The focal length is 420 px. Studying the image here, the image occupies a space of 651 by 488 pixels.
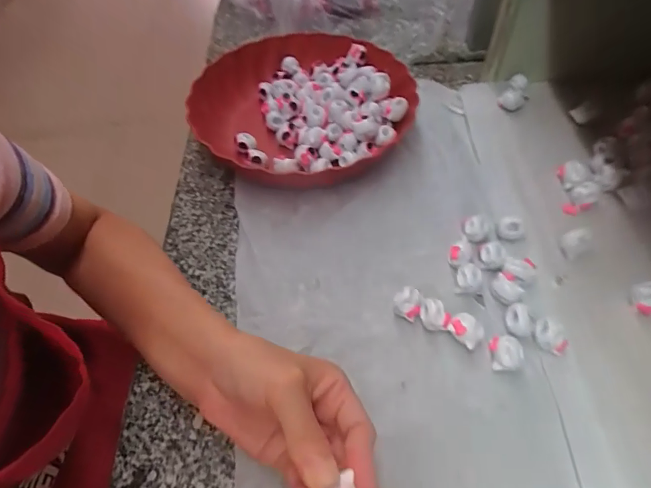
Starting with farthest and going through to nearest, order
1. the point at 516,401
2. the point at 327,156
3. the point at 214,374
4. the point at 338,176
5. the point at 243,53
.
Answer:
the point at 243,53 > the point at 327,156 > the point at 338,176 > the point at 516,401 > the point at 214,374

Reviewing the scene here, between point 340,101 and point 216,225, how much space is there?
193 mm

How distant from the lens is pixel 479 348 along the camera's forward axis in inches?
12.96

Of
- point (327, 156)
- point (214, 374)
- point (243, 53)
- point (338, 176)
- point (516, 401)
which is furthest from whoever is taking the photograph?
point (243, 53)

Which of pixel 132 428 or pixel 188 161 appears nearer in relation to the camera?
pixel 132 428

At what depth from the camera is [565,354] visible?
0.323m

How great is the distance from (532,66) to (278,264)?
38.5 cm

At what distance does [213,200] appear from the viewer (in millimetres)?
441

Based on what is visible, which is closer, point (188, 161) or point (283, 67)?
point (188, 161)

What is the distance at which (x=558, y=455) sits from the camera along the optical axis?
0.949ft

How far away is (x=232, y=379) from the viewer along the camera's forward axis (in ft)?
0.776

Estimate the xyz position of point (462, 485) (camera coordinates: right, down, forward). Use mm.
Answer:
(90, 160, 280)

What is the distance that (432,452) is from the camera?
29.2 cm

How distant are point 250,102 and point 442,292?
0.335 m

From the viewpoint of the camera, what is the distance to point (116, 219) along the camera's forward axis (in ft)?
1.220

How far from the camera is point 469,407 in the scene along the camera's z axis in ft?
1.014

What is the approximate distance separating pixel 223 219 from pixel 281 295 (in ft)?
0.361

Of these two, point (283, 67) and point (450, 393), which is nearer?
point (450, 393)

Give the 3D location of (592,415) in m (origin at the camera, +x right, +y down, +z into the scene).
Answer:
(0.187, 0.121, 0.298)

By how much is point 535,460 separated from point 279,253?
25.9 centimetres

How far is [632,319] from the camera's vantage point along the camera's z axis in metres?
0.325

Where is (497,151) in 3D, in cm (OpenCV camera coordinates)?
(18.7, -10.1, 46.1)
